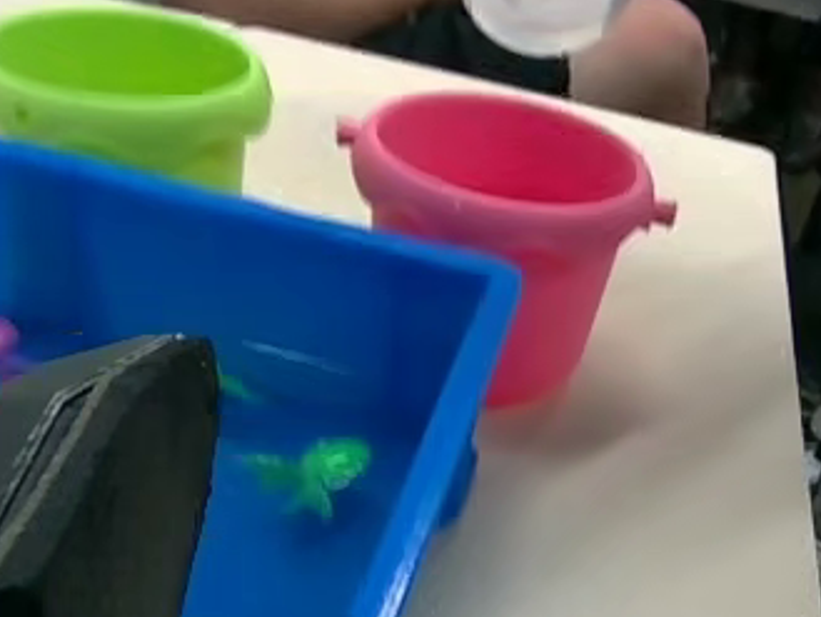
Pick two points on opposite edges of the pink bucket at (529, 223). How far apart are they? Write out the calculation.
True span ≈ 10.8 cm
Edge pixels: (447, 94), (593, 324)
Span in the image = √((593 − 447)² + (324 − 94)²) = 272 px
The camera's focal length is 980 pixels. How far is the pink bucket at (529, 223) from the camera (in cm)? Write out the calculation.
Depth = focal length × true span ÷ span in the image = 980 × 10.8 ÷ 272 = 38.9 cm
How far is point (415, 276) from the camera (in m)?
0.31
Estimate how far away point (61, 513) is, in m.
0.06
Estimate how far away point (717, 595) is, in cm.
32.0
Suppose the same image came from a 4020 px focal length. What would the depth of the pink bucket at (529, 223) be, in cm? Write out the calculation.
Depth = focal length × true span ÷ span in the image = 4020 × 10.8 ÷ 272 = 159.6 cm
